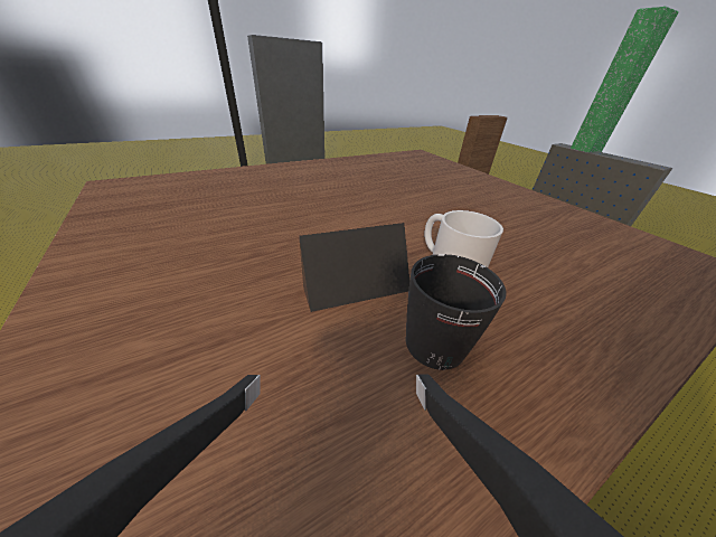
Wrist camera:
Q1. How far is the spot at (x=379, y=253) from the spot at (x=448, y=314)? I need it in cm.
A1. Approximately 14.8 centimetres

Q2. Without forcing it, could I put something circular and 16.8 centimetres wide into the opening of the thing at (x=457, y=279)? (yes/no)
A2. No

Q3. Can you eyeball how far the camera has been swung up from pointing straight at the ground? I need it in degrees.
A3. Approximately 54°

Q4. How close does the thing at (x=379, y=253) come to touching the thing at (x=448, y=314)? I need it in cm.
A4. Approximately 5.4 centimetres

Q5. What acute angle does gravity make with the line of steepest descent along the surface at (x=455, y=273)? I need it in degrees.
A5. Approximately 4°

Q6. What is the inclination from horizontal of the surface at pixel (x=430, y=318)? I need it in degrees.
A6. Approximately 85°

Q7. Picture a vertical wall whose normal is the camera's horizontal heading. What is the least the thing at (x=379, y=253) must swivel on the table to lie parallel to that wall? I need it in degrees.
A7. Approximately 20°

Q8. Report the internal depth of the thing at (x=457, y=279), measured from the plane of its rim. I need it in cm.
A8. Approximately 8.9 centimetres

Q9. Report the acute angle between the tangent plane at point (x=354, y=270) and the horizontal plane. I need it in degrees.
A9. Approximately 60°

